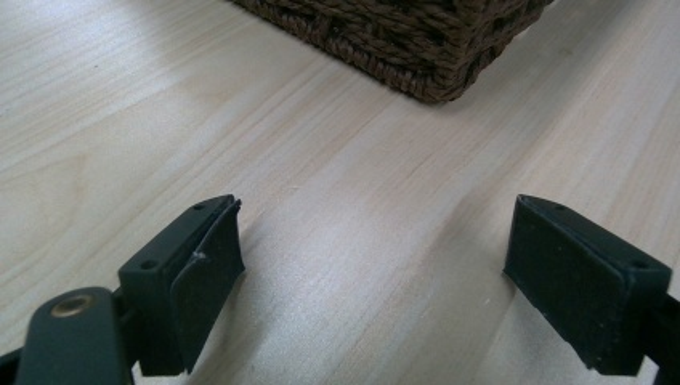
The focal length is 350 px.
Measured in 3D, the distance from the spot at (429, 231) to the spot at (489, 316) is 3.8cm.
The range from the camera to the spot at (429, 231) is 14.1cm.
The spot at (477, 117) sits 17.2cm from the camera.
